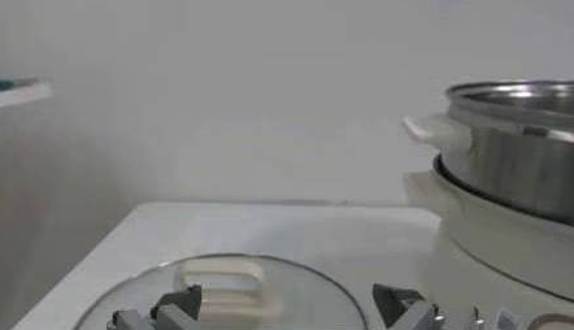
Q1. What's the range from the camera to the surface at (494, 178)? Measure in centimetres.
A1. Around 33.4 centimetres

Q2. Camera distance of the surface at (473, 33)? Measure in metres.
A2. Around 0.653 metres

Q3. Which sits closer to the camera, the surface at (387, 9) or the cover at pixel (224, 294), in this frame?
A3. The cover at pixel (224, 294)

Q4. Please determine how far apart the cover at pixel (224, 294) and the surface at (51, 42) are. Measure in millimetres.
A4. Around 542 millimetres

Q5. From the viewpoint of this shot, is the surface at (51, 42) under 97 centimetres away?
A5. Yes

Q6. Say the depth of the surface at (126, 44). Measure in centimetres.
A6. Around 68.1 centimetres

